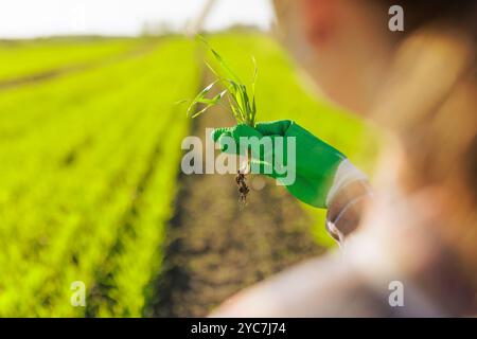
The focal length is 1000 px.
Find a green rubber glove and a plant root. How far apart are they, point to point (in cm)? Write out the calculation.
Green rubber glove: pixel (305, 159), depth ≈ 136.8 cm
Plant root: pixel (242, 188), depth ≈ 158.8 cm
Gap across the image ≈ 9.6 cm
Depth gap = 158.8 - 136.8 = 22.0 cm
Distance = √(gap across the image² + depth gap²) = √(9.6² + 22.0²) = 24.0 cm
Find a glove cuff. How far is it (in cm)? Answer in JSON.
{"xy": [345, 178], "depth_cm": 126.0}
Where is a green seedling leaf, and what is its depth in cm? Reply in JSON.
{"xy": [230, 90], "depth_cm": 135.8}
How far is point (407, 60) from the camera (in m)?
0.973
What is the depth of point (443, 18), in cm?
97.2
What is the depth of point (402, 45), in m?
0.977
